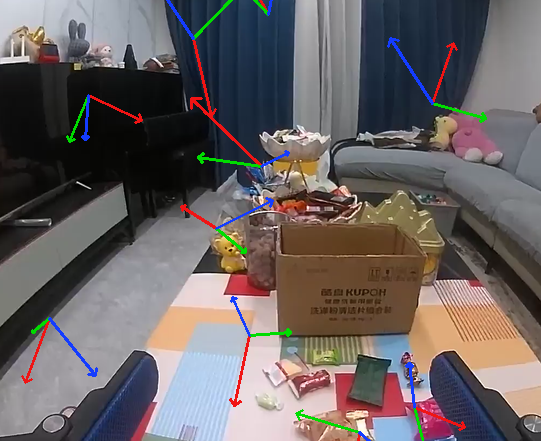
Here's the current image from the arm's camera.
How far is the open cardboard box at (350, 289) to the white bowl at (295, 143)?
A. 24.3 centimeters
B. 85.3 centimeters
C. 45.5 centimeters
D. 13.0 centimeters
C
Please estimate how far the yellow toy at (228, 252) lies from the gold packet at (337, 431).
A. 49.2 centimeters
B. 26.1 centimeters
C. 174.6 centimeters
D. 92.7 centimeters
A
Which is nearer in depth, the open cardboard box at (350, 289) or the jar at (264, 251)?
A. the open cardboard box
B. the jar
A
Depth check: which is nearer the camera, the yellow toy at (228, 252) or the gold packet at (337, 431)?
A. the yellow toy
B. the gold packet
B
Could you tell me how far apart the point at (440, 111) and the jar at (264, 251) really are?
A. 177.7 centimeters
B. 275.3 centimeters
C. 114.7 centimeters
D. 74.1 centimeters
B
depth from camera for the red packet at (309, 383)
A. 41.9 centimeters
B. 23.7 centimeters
A
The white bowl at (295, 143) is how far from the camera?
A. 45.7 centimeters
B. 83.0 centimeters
B
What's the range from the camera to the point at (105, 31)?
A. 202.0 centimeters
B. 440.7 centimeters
A
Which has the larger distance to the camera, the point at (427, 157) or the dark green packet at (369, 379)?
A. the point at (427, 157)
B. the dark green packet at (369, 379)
A
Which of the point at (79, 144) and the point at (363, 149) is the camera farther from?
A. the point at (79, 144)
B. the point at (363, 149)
B
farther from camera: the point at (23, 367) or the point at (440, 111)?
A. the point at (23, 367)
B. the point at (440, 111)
B
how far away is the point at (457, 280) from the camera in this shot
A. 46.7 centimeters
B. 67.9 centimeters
B
